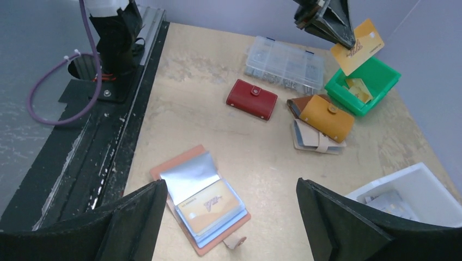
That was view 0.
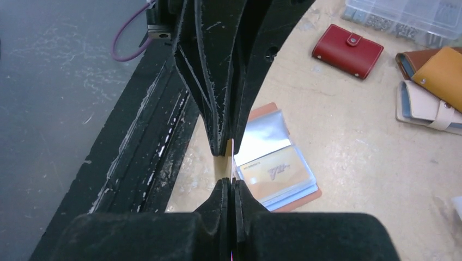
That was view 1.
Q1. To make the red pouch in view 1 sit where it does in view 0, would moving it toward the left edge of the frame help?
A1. yes

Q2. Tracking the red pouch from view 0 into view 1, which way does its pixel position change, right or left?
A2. right

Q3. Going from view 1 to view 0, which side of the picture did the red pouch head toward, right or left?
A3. left

